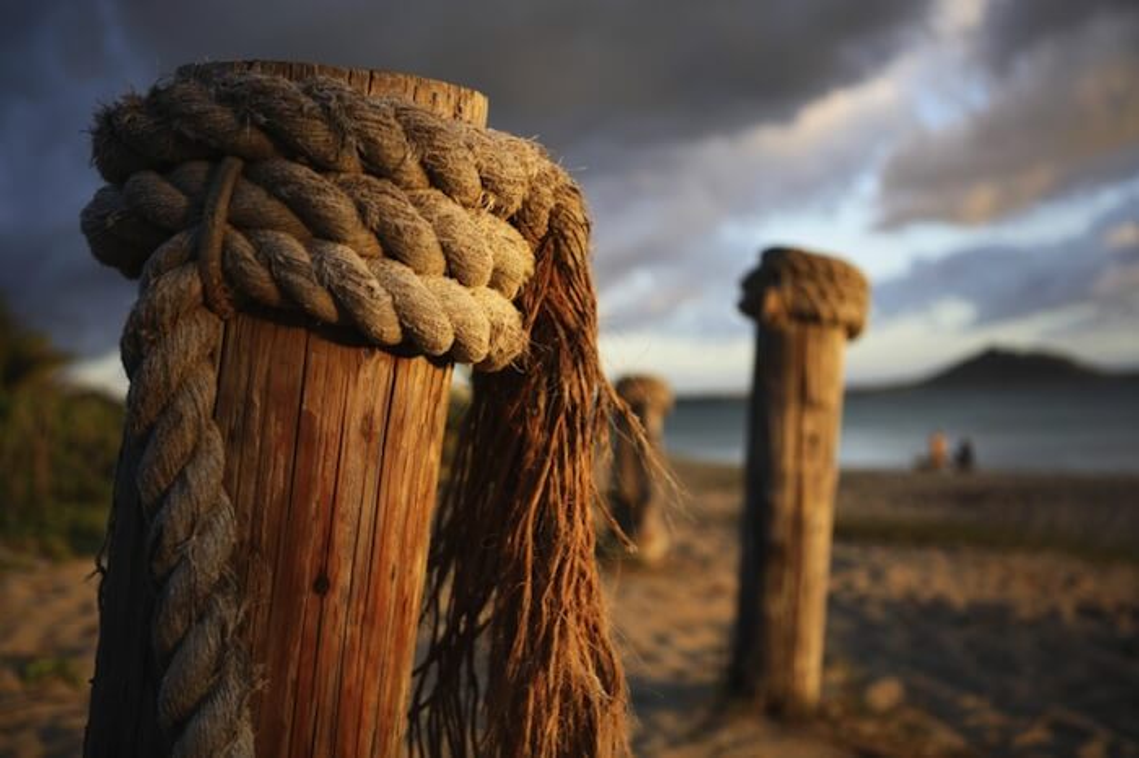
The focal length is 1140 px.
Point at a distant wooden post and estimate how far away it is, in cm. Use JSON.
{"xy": [791, 474], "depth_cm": 234.4}
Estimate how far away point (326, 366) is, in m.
1.17
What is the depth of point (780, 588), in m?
2.35
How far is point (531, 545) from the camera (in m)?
1.31
